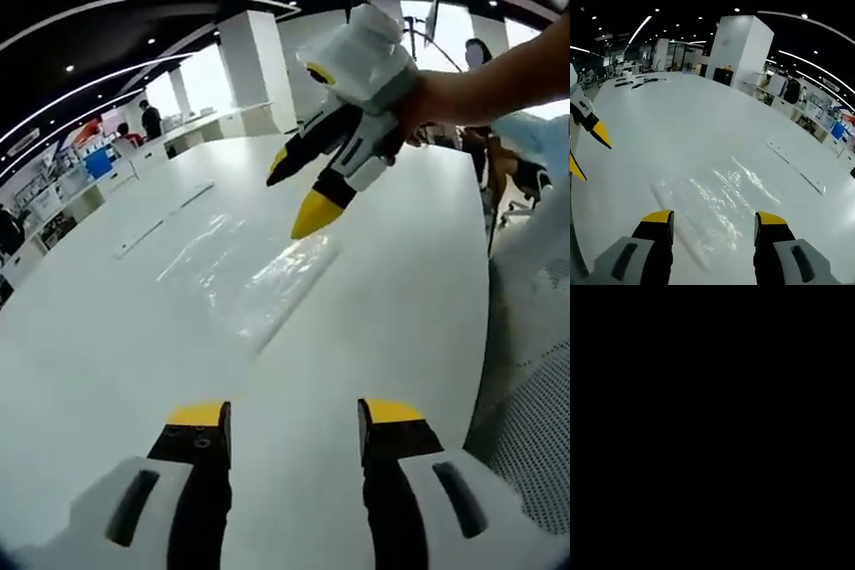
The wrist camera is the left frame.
Operator: What distance separates the white table at column 95, row 356 from the camera? Give it in cm.
Robot: 26.2
Operator: How much depth separates the spot at pixel column 433, row 384 from the spot at pixel column 209, row 173? Give it in cm.
Robot: 51.1
Operator: which one is more distant the spot at pixel column 416, row 387 or the spot at pixel column 222, row 441
Robot: spot at pixel column 416, row 387
Operator: Could you estimate how far the spot at pixel column 208, row 93 is from the camera? Give it in cm.
Robot: 401.9
Operator: Pick the farther one: the spot at pixel column 224, row 198 or the spot at pixel column 96, row 177.
Robot: spot at pixel column 96, row 177
Operator: What is the true 3D distance from the white table at column 95, row 356 to the spot at pixel column 209, row 173? Give it in cm.
Robot: 60.4
